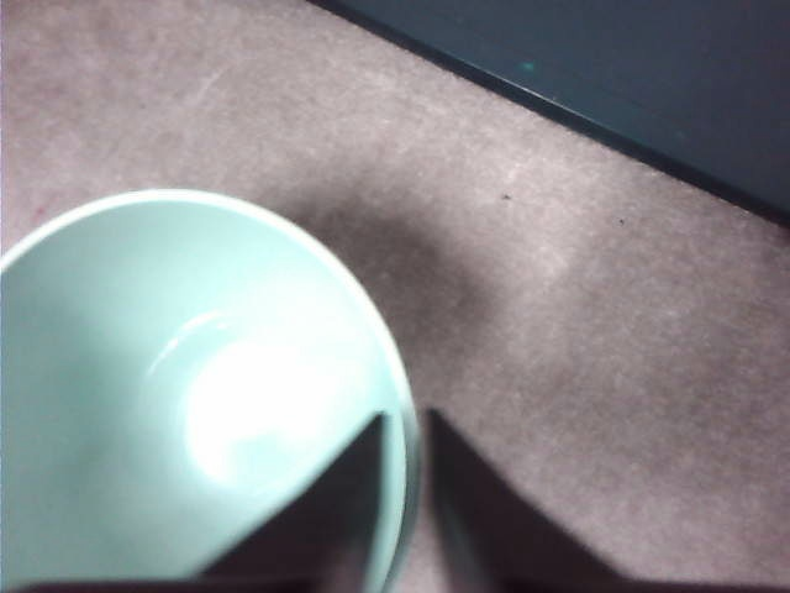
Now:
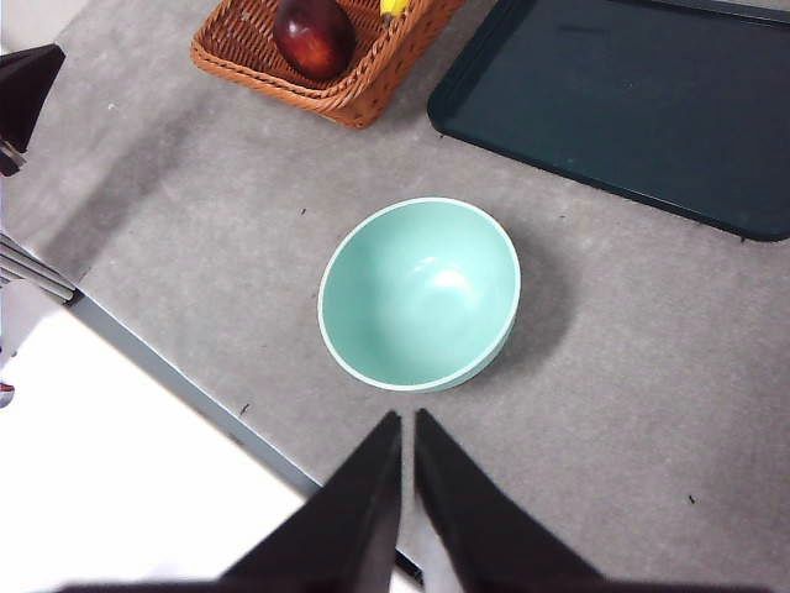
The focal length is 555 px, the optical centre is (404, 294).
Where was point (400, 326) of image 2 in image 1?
[170, 438]
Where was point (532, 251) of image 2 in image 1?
[444, 275]
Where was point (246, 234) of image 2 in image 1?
out of view
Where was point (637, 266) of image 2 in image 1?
[659, 325]
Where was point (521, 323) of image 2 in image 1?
[420, 437]
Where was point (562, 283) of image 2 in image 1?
[503, 354]
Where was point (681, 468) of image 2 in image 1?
out of view
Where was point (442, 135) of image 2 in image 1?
out of view
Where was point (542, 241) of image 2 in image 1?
[464, 252]
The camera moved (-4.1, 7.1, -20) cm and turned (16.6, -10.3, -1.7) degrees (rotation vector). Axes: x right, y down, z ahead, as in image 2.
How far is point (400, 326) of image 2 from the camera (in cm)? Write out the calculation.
Same point in image 1: (170, 438)
Lens distortion: small
Without the rotation = (170, 438) rotated by (-16.6, 10.3, 1.7) degrees = (253, 607)
Disparity in y = 607 - 326 = 281 px
Pixels from centre = 607 - 294 = 313 px
Depth = (focal length * move down - pixels from centre * move ahead) / disparity = (555 * 7.1 - 313 * (-20)) / 281 = (3940.5 - (-6260)) / 281 = 10200.5 / 281 = 36.3 cm
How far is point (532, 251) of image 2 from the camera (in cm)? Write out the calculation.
Same point in image 1: (444, 275)
Lens distortion: small
Without the rotation = (444, 275) rotated by (-16.6, 10.3, 1.7) degrees = (549, 444)
Disparity in y = 444 - 251 = 193 px
Pixels from centre = 444 - 294 = 150 px
Depth = (focal length * move down - pixels from centre * move ahead) / disparity = (555 * 7.1 - 150 * (-20)) / 193 = (3940.5 - (-3000)) / 193 = 6940.5 / 193 = 36.0 cm
